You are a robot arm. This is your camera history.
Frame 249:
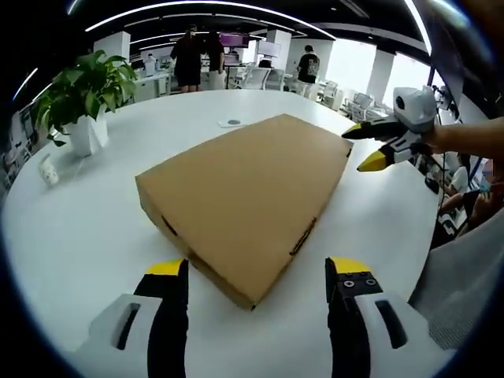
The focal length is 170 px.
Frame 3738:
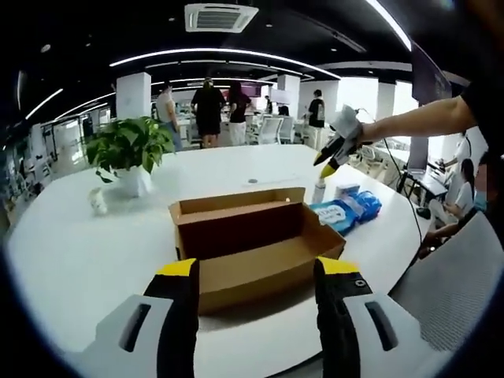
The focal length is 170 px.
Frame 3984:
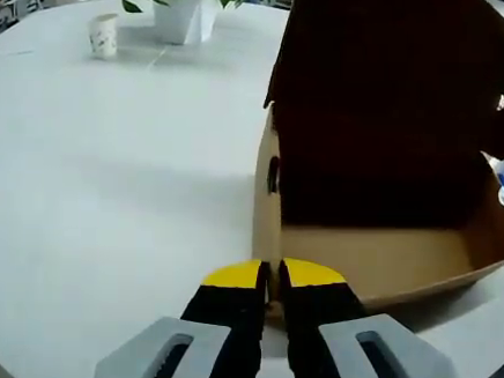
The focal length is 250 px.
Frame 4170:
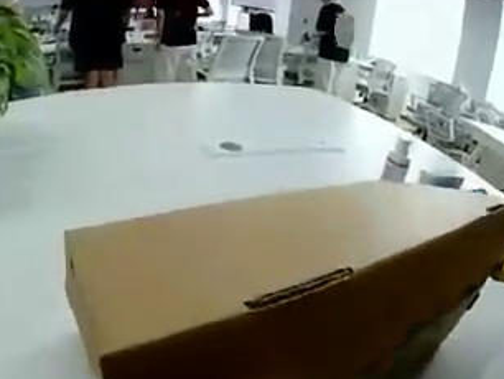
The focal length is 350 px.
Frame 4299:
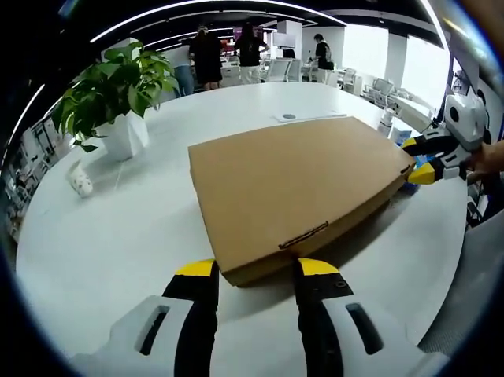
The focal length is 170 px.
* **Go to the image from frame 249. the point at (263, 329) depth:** 0.13 metres.
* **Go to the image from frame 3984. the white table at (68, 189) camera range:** 0.21 metres.
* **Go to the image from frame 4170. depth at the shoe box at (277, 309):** 0.09 metres.
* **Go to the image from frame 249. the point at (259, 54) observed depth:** 2.87 metres.
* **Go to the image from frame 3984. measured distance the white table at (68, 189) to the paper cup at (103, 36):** 0.33 metres.
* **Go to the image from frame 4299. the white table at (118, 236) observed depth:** 0.19 metres.
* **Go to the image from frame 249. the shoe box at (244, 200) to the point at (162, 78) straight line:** 3.28 metres.
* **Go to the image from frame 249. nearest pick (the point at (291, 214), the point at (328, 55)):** The point at (291, 214).
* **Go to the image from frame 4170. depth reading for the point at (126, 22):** 2.53 metres.
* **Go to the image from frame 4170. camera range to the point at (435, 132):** 3.53 metres.
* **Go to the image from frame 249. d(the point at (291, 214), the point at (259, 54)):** 4.09 metres.
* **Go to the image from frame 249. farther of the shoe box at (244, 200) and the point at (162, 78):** The point at (162, 78).
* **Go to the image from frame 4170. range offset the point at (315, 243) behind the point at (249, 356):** 0.04 metres.
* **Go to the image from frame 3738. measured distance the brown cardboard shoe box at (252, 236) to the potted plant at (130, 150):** 0.47 metres.
